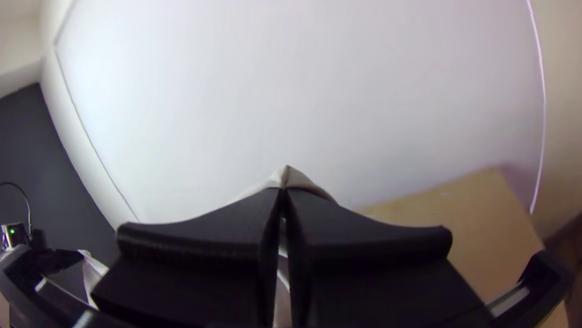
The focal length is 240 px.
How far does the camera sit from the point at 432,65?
44.8 cm

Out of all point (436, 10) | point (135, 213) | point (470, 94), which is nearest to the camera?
point (436, 10)

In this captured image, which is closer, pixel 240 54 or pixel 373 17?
pixel 373 17

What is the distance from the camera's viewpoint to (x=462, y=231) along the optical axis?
415 millimetres

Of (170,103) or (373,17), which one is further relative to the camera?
(170,103)

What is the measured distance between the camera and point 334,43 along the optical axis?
48.1 cm

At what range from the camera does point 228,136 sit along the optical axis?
2.242 ft

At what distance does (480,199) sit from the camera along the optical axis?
1.458 feet

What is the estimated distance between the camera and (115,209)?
1.19 m

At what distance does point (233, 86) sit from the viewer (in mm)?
593

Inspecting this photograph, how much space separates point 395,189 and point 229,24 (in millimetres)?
636

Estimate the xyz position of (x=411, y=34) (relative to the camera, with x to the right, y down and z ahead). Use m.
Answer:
(0.274, -0.275, 0.423)

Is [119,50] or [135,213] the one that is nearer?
[119,50]

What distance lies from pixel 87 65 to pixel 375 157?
1168 mm

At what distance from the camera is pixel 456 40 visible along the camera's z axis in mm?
397

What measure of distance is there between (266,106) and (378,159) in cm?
33.0

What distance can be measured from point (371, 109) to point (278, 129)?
0.25 meters

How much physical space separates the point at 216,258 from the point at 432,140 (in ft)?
2.09

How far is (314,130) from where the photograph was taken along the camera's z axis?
614mm

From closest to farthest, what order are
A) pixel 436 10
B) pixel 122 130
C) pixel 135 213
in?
pixel 436 10 → pixel 122 130 → pixel 135 213

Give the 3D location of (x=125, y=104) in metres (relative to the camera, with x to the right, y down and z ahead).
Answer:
(-0.620, -0.199, 0.719)

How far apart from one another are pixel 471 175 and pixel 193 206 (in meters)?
0.97

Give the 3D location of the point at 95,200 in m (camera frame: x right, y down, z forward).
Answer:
(-1.372, 0.321, 1.269)
